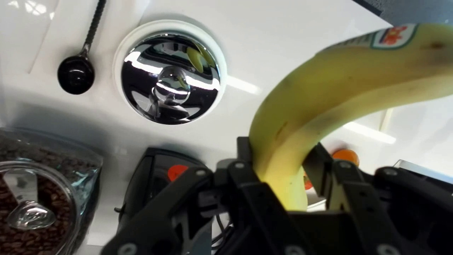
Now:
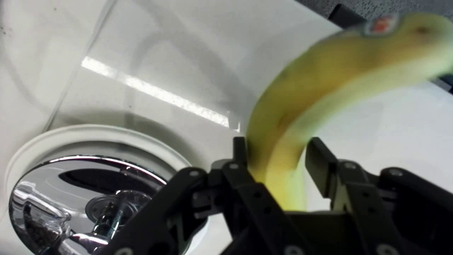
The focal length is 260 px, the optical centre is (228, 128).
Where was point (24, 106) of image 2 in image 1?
[125, 13]
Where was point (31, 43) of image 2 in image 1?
out of view
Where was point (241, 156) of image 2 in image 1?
on the gripper
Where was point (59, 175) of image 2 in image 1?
[147, 51]
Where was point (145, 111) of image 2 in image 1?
[189, 13]
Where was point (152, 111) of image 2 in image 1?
[193, 13]
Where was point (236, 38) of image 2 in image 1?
out of view
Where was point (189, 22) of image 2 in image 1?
out of view
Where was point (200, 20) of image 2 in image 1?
out of view
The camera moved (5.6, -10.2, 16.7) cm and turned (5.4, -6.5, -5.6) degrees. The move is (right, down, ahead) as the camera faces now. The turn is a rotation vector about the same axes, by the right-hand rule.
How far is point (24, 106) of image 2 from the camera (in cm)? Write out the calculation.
Same point in image 1: (125, 13)
Lens distortion: small
With the camera's turn undone = (125, 13) rotated by (-5.4, 6.5, 5.6) degrees = (170, 37)
Disparity in x = 170 - 24 = 146 px
Pixels from centre = 170 - 228 = -58 px
Depth = (focal length * move right - pixels from centre * move ahead) / disparity = (260 * 5.6 - (-58) * 16.7) / 146 = (1456 - (-968.6)) / 146 = 2424.6 / 146 = 16.6 cm
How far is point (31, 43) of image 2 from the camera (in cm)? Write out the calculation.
Same point in image 1: out of view, so can't triangulate
Depth by eye: about 14.8 cm
